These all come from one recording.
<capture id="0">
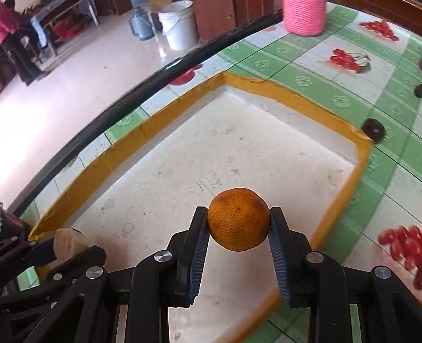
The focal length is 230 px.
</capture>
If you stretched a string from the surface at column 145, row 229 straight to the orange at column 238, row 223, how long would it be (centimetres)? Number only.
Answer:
12.8
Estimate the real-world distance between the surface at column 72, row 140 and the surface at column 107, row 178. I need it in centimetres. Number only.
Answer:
11.2
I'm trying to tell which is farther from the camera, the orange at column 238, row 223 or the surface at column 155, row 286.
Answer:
orange at column 238, row 223
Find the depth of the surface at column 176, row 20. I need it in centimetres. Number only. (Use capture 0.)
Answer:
147.1
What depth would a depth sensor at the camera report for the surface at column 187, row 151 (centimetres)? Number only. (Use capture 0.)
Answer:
23.7
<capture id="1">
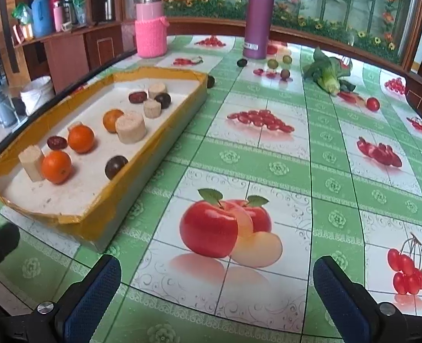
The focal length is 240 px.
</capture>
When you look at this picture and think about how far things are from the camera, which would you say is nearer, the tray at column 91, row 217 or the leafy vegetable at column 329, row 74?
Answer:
tray
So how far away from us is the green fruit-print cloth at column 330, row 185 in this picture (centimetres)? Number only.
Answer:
25.0
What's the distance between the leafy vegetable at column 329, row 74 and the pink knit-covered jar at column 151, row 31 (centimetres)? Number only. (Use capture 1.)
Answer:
41.2
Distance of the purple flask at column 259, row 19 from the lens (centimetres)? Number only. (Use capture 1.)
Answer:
49.5
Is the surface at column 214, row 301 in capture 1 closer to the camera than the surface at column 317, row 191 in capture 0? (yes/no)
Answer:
Yes
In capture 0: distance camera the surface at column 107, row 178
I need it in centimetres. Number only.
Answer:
22.3
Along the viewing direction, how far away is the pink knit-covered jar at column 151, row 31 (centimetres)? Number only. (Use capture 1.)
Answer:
49.3
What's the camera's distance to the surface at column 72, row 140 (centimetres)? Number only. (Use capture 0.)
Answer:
27.6
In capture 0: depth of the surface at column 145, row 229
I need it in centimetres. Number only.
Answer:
20.3
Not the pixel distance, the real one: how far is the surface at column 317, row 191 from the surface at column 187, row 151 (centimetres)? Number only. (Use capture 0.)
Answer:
13.4
